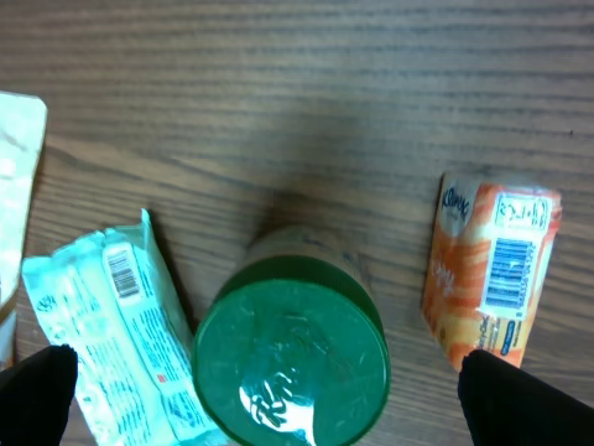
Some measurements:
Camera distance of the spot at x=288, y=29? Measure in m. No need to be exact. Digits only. 0.19
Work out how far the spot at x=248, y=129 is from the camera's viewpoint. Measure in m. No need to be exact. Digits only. 0.20
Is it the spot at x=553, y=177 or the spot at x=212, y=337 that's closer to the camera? spot at x=212, y=337
